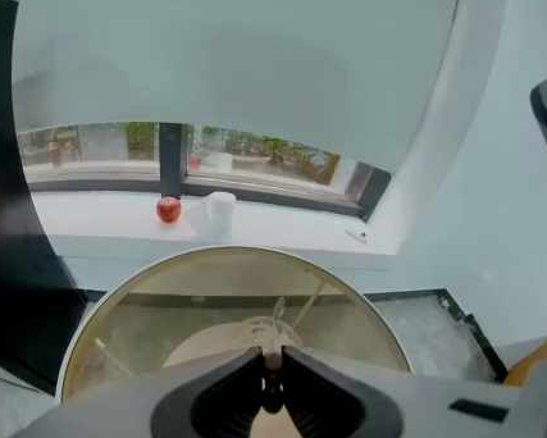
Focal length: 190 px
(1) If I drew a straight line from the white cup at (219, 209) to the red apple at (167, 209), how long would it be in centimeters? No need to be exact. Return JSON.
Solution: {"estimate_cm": 17}
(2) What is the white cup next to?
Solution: The white cup is next to the red apple on the windowsill.
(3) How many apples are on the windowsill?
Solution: One
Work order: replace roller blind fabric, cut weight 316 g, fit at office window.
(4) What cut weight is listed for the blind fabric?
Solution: 316 g
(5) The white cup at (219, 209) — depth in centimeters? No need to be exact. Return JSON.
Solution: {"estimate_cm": 58}
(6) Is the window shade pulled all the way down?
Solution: No, it isn't.
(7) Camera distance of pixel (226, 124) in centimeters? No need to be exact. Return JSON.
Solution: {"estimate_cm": 57}
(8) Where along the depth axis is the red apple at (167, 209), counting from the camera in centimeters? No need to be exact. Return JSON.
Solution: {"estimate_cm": 56}
